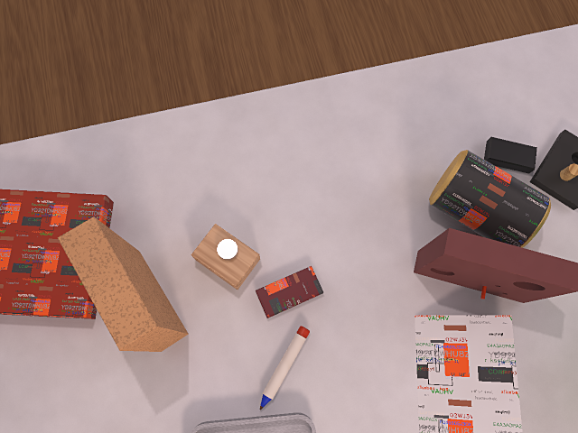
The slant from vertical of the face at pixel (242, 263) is 90 deg.
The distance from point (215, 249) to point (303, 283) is 10.7 centimetres.
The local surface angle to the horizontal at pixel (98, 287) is 0 deg.
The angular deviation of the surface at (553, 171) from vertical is 90 deg.
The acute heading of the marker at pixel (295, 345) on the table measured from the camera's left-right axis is 60 deg.
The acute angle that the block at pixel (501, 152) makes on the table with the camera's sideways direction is 14 deg.
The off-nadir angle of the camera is 16 deg.
